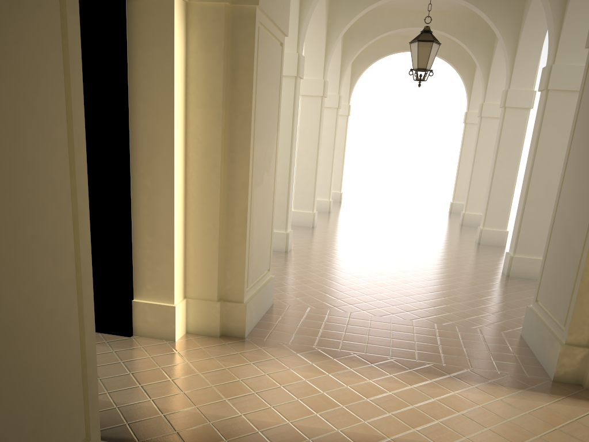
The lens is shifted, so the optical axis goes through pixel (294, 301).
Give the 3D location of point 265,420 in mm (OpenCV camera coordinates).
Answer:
(-249, 1020, 4319)

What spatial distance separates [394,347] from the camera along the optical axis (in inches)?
241

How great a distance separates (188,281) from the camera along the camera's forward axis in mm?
5968

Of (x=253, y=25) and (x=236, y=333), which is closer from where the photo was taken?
(x=253, y=25)

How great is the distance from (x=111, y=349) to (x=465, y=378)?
386cm

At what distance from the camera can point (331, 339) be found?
624 cm

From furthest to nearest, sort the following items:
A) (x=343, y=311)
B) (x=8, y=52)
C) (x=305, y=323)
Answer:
(x=343, y=311)
(x=305, y=323)
(x=8, y=52)

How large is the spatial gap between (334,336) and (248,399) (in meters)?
2.00

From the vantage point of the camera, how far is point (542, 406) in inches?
194

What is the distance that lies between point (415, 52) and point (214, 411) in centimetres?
659

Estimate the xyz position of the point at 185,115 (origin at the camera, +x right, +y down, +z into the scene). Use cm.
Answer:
(-117, -199, 541)

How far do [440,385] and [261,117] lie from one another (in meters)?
3.57

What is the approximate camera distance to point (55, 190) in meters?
2.38

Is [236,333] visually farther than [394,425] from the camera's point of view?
Yes

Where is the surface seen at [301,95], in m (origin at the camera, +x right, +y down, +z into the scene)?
(0.20, -5.62, 13.78)

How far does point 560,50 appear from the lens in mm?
9101

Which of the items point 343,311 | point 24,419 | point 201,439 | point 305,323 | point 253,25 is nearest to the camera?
point 24,419

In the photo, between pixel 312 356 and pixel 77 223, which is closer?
pixel 77 223

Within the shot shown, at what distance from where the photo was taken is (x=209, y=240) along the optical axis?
18.9ft

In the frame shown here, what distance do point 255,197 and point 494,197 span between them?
974 centimetres

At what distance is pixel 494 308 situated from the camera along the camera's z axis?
8067 mm

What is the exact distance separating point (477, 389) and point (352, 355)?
139 centimetres

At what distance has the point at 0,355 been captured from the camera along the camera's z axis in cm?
216
